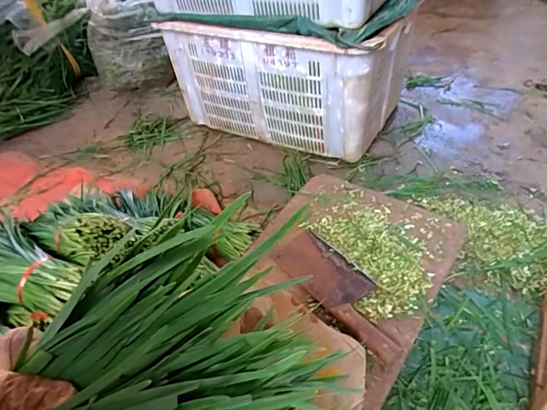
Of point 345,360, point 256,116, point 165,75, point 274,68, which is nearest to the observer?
point 345,360

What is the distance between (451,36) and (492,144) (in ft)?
2.771

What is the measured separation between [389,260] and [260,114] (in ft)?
2.159

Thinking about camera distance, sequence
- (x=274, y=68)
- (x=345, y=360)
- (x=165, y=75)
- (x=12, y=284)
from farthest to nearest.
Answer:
(x=165, y=75) → (x=274, y=68) → (x=12, y=284) → (x=345, y=360)

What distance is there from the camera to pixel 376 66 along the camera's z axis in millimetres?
1078

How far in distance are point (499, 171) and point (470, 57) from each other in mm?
767

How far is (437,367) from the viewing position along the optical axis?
0.774 metres

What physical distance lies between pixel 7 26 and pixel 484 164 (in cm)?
170.4

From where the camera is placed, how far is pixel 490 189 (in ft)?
3.646

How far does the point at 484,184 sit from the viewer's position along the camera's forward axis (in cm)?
112.7

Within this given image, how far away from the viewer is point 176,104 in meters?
1.580

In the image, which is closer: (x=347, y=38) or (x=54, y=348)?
(x=54, y=348)

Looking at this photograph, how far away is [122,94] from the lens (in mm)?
1643

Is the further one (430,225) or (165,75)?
(165,75)

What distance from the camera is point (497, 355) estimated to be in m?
0.786

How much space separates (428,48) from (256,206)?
110.3 cm

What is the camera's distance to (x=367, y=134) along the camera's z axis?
1.233m

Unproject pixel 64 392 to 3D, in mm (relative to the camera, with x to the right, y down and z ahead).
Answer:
(-127, 114, 263)

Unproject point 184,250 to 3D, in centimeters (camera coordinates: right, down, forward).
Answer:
(-5.7, 3.0, 27.8)

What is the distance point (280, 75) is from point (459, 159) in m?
0.559

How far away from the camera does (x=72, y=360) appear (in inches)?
10.75

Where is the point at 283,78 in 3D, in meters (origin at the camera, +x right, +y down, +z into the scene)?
(0.025, -0.330, 1.125)

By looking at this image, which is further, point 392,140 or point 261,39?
point 392,140
